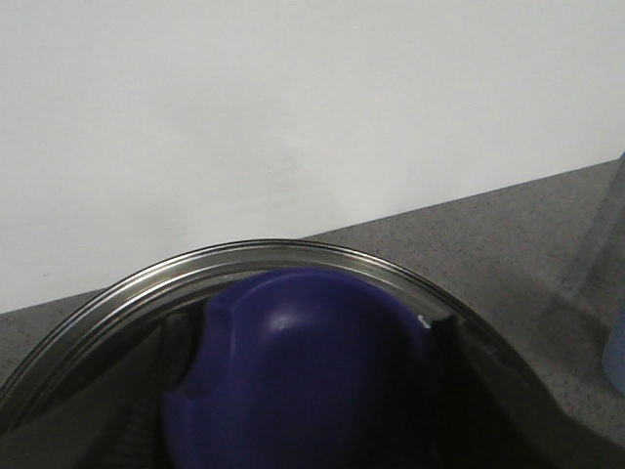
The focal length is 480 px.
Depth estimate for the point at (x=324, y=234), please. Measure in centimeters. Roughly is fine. About 47 cm
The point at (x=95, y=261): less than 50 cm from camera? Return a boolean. True
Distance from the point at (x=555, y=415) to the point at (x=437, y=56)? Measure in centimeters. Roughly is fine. About 38 cm
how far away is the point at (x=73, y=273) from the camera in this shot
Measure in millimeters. About 375 mm
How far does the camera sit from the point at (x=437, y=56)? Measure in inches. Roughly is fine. About 16 in
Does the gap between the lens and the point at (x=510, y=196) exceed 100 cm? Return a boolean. False
